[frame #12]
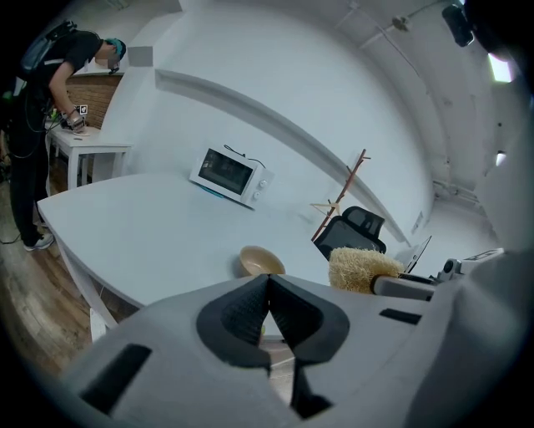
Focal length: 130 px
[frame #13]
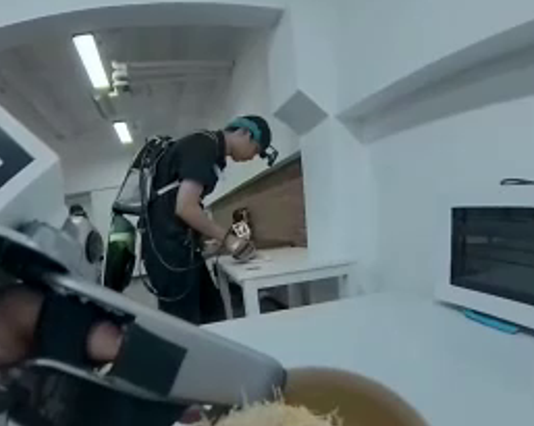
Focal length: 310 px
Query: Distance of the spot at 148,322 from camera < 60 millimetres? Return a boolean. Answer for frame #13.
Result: false
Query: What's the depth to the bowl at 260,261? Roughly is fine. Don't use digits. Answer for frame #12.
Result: three hundred six millimetres
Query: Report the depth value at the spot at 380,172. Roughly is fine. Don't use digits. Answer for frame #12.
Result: one thousand one hundred seventy-nine millimetres
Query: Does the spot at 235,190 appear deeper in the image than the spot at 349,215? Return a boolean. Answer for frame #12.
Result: false
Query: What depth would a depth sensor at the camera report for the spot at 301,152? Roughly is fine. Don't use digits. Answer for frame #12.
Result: one thousand one hundred twenty-four millimetres
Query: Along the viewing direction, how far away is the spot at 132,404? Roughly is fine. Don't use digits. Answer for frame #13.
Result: one hundred sixteen millimetres
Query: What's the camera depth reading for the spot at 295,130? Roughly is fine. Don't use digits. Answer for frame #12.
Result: nine hundred ninety-five millimetres
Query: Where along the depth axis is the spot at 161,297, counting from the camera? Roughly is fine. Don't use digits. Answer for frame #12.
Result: one hundred thirty-five millimetres
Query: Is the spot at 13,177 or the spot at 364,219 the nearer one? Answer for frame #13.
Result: the spot at 13,177
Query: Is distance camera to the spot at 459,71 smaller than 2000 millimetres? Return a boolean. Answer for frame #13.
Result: true
